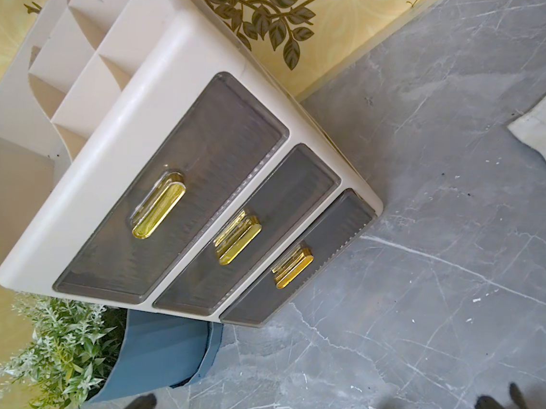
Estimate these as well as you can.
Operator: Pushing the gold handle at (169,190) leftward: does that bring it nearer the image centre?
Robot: no
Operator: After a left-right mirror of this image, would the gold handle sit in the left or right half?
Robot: right
